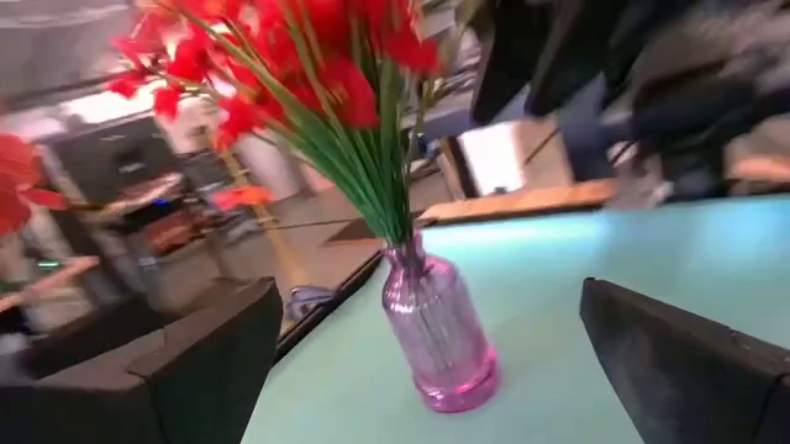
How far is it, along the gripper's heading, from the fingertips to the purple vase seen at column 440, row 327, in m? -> The purple vase seen at column 440, row 327: 0.141 m.
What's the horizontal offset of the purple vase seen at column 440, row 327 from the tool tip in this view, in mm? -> Approximately 18 mm to the right.
